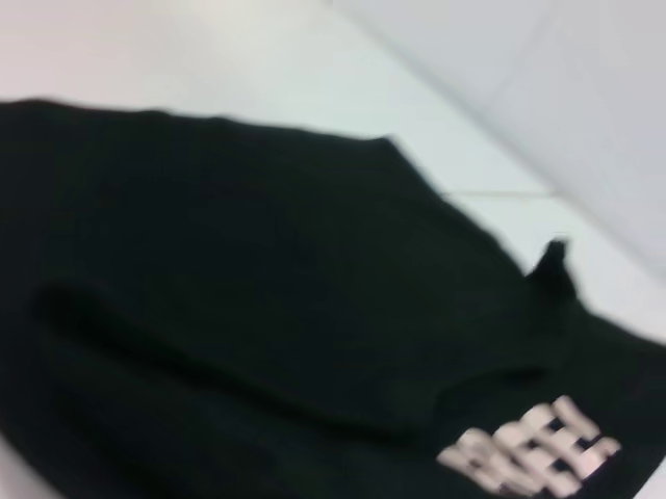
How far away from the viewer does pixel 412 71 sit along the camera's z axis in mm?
1069

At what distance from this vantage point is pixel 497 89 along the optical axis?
38.30 inches

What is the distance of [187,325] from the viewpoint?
0.339m

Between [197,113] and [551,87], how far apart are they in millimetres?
580

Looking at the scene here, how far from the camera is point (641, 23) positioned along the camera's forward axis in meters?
0.838

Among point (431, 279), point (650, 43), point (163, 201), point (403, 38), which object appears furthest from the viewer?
point (403, 38)

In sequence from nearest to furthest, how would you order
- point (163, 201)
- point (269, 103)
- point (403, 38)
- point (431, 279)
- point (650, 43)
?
1. point (163, 201)
2. point (431, 279)
3. point (269, 103)
4. point (650, 43)
5. point (403, 38)

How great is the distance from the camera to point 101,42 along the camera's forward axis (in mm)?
572

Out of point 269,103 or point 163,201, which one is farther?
point 269,103

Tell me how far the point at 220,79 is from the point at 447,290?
1.066ft

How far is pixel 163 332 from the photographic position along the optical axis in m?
0.325

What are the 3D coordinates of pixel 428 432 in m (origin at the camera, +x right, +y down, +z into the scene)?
(0.058, 0.103, 0.364)

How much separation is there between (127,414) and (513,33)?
0.866 metres

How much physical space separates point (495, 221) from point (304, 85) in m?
0.283

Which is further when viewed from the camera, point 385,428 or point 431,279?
point 431,279

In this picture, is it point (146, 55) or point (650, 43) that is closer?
point (146, 55)

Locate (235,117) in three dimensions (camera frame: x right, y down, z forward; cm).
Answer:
(-8.4, -12.6, 59.0)

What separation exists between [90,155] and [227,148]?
0.121 metres

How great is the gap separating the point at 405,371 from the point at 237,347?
115mm

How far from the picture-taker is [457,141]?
933mm

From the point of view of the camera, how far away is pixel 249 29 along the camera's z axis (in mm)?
841

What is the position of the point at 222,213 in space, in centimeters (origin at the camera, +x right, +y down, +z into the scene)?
(-7.2, -2.7, 43.9)

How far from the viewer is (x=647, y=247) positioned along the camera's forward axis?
0.855 metres
